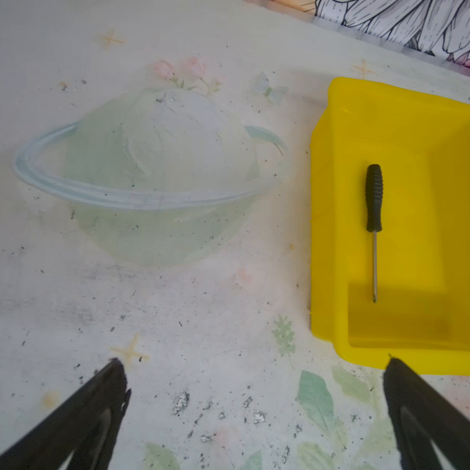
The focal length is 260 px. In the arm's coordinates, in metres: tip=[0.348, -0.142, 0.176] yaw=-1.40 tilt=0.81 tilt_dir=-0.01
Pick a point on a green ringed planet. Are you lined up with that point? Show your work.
Green ringed planet: pixel (154, 174)
Spot straight below the gripper: (223, 344)
Offset right in the image ~ -0.077 m
Offset up in the image ~ 0.158 m
Image right, in the arm's axes = (cos(yaw), sin(yaw)) = (cos(-1.40), sin(-1.40)) = (0.170, -0.985)
Image up, in the arm's axes = (-sin(yaw), cos(yaw)) = (0.985, 0.170)
Move = offset right * image right + offset up * image up = -0.077 * (0.170, -0.985) + 0.158 * (0.985, 0.170) = (0.143, 0.103) m
Goal = tip + move = (0.348, -0.142) + (0.143, 0.103) = (0.491, -0.039) m
Length of the move = sqrt(0.143**2 + 0.103**2) = 0.176 m
Lined up (within 0.02 m)? 0.176 >= 0.02, so no
